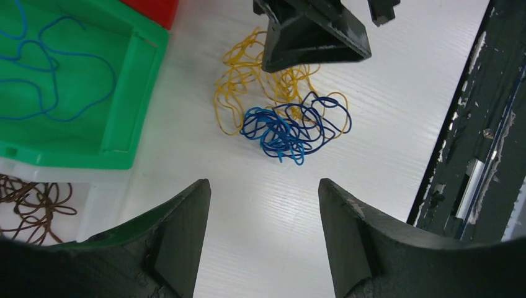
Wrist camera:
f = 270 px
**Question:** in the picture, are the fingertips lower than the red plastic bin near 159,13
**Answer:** Yes

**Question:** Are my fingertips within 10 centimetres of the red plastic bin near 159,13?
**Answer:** No

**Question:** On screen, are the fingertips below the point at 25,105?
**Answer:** Yes

